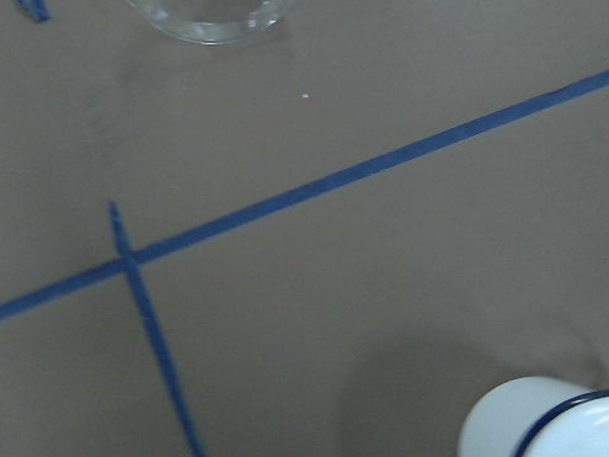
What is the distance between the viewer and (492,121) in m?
0.390

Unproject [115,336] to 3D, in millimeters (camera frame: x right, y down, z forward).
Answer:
(-126, 72, 381)

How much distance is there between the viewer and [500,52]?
0.395 meters

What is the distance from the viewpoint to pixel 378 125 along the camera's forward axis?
1.284 ft

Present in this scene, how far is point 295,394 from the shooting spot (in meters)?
0.376

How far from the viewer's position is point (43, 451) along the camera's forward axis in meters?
0.377

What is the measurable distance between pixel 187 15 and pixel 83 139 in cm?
11.5

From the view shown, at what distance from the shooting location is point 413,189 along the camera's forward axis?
387mm

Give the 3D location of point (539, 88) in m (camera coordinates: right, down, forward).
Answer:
(0.160, -0.096, 0.392)

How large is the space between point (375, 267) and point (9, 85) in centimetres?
28.8

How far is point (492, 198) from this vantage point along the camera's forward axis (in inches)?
15.18

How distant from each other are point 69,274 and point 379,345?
0.700 feet

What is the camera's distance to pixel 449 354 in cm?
37.7

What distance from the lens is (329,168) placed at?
0.389 metres

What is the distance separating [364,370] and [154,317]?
0.143 metres

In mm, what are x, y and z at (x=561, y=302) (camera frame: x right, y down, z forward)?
(167, 48, 379)

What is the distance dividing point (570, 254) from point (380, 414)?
16.2cm

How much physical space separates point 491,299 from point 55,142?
31.5 cm
